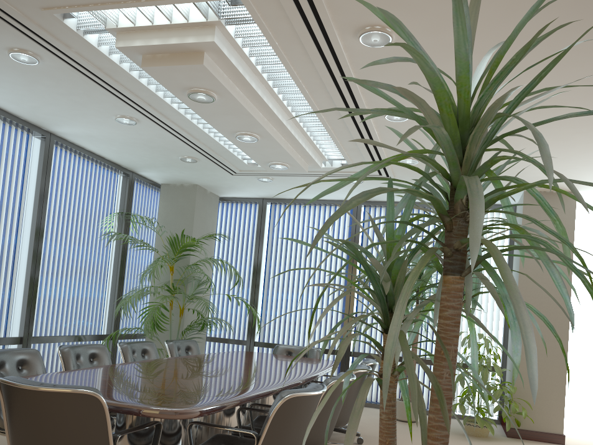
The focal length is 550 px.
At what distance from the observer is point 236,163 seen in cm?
685

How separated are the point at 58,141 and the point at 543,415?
6.50 m

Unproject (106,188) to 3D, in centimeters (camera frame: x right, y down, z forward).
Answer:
(-254, -45, 743)

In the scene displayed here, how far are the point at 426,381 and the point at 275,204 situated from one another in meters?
3.57

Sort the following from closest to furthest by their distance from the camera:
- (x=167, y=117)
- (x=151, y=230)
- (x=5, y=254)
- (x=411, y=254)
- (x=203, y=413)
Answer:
(x=411, y=254), (x=203, y=413), (x=167, y=117), (x=5, y=254), (x=151, y=230)

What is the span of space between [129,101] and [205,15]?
1754mm

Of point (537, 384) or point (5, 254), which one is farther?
point (5, 254)

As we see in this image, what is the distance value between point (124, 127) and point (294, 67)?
8.09 feet

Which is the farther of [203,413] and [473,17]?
[203,413]

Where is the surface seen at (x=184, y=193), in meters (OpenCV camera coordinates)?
(-1.66, -0.42, 8.22)

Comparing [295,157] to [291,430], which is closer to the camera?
[291,430]

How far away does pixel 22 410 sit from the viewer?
8.55ft

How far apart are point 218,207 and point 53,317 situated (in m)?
3.46

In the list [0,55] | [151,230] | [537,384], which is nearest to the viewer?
[537,384]

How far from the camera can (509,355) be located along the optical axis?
1.17 metres

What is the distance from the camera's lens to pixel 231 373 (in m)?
4.41

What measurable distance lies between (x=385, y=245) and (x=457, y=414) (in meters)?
6.90

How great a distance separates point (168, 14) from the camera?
3565mm

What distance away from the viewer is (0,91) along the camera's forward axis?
5084 mm

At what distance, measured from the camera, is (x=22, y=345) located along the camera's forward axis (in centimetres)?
578

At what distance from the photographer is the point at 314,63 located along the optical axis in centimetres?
393

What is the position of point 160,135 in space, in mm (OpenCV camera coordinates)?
(-1453, -913, 5982)

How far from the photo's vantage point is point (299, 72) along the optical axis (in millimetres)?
4137
